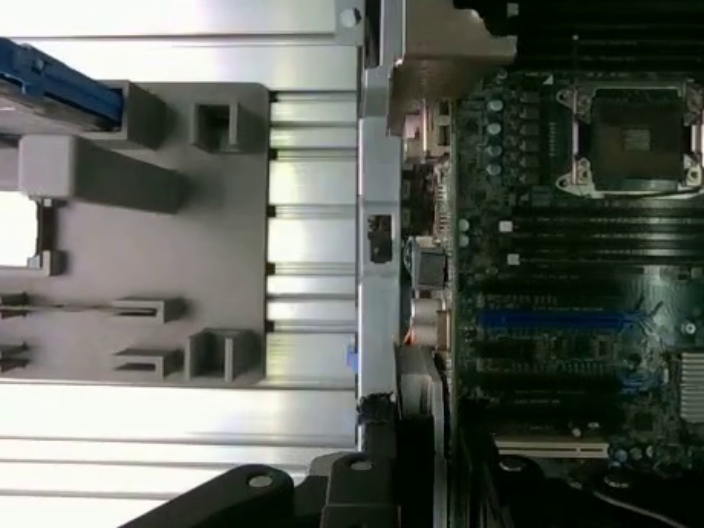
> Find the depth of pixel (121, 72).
~42.9 cm
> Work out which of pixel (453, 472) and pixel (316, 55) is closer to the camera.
pixel (453, 472)
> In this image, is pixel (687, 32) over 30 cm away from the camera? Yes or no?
yes
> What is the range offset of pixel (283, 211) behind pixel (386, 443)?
~29.2 cm
